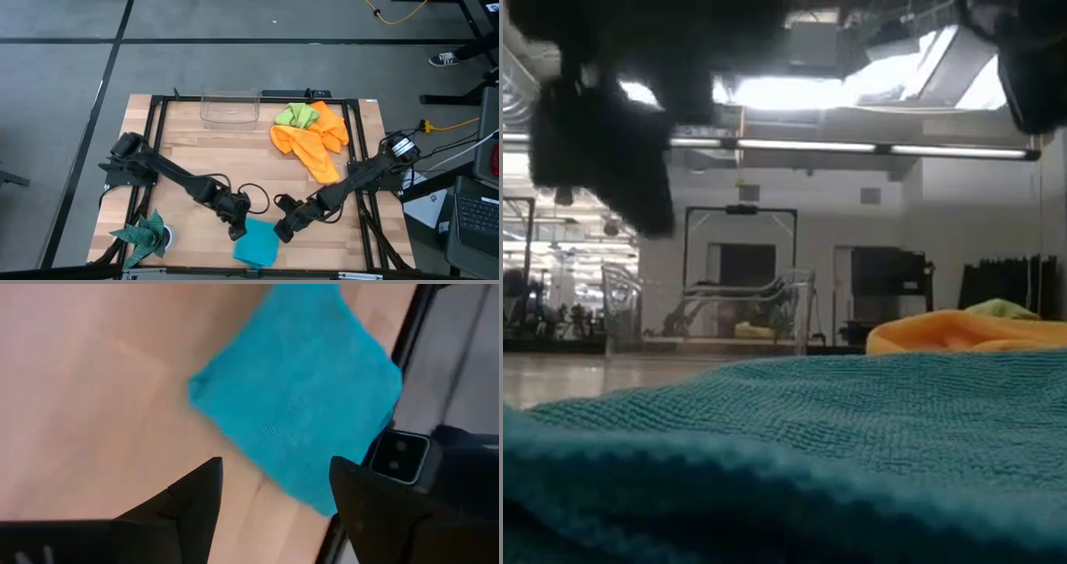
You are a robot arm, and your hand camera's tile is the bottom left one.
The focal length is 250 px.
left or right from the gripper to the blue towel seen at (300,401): right
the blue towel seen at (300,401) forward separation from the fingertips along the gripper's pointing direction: 0.089 metres
